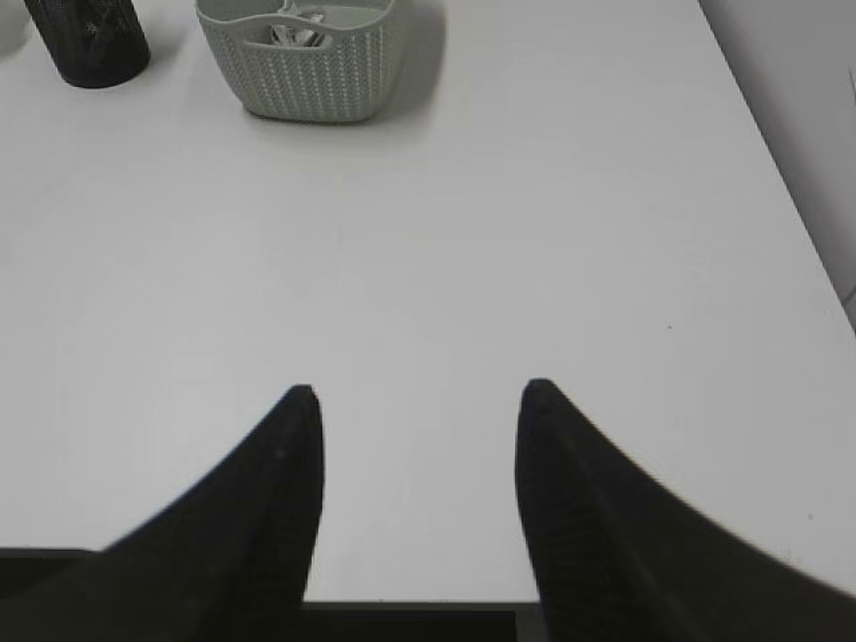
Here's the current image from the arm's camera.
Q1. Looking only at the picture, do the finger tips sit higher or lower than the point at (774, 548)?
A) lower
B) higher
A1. B

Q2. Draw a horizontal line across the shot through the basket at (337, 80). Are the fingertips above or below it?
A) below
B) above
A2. A

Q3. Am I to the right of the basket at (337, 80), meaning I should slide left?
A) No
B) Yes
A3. B

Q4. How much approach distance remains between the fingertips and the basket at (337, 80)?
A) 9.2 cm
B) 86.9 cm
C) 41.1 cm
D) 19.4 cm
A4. C

